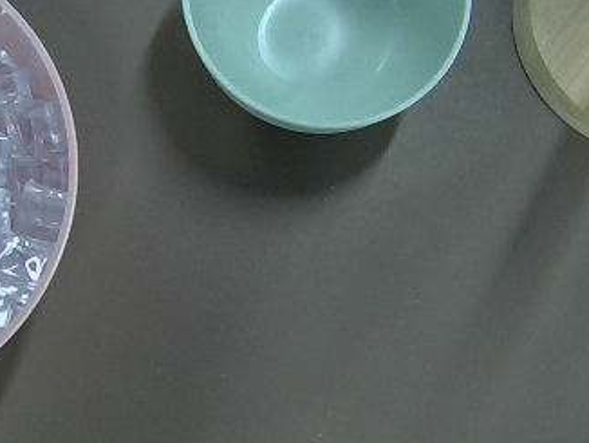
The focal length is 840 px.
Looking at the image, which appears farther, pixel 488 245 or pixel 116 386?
pixel 488 245

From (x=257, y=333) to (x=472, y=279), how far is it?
11.4 centimetres

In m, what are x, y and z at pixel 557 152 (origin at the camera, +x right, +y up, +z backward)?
(0.136, 0.035, -0.460)

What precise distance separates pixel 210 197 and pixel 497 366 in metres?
0.169

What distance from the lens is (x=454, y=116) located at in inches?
17.99

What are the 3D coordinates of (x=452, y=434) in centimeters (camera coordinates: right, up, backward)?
(7.9, -10.7, -42.3)

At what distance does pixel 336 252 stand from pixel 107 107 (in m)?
0.142

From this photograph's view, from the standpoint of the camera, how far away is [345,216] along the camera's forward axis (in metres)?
0.439

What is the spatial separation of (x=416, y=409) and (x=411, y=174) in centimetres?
12.1

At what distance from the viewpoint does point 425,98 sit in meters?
0.457

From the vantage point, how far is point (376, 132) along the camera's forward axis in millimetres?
450

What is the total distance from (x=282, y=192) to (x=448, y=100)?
10.1 centimetres

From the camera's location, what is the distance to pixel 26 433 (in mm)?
397

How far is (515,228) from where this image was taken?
1.472 feet

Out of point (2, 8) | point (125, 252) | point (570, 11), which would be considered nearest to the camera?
point (2, 8)

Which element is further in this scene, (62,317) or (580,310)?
(580,310)

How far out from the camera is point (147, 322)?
0.416m

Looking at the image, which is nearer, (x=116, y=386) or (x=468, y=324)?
(x=116, y=386)

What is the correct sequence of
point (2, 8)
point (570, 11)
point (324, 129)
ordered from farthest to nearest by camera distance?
point (570, 11)
point (324, 129)
point (2, 8)

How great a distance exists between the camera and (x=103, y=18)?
445 millimetres

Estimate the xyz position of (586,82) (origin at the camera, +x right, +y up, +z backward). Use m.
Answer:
(0.149, 0.071, -0.459)

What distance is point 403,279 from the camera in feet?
1.431

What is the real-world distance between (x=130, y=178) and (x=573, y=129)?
9.18 inches
